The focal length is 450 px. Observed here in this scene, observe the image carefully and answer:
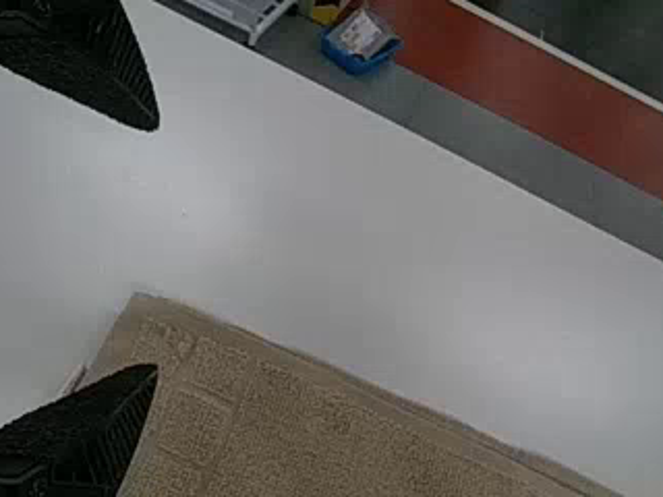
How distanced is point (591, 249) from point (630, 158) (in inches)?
85.55

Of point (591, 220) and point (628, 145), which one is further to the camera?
point (628, 145)

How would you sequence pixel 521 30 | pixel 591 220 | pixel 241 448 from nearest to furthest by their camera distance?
pixel 241 448 < pixel 591 220 < pixel 521 30

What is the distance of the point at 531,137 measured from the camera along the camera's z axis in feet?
6.38

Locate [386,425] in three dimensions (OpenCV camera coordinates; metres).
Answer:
(0.030, 0.096, 0.243)

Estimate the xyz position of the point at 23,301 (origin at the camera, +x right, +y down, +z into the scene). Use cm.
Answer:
(-15.5, 2.7, 22.7)

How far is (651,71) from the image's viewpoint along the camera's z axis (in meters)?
2.82

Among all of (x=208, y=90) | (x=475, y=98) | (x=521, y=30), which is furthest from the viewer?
(x=521, y=30)

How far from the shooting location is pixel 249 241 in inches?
11.19

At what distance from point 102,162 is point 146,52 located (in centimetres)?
11.8

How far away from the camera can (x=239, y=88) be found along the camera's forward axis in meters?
0.36

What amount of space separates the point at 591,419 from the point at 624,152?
230.9cm

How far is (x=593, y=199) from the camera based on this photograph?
5.977 ft

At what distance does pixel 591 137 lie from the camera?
211.0cm

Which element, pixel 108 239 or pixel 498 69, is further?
pixel 498 69

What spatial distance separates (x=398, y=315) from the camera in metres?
0.28

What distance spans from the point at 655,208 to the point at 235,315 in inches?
88.59

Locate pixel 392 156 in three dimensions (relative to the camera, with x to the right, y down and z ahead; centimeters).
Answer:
(5.0, -7.5, 36.6)

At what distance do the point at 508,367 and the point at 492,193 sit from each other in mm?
153

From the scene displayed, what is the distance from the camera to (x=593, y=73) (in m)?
2.53

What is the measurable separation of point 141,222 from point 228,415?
12.6cm

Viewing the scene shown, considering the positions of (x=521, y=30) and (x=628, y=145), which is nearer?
(x=628, y=145)

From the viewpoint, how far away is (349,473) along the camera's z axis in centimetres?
22.5
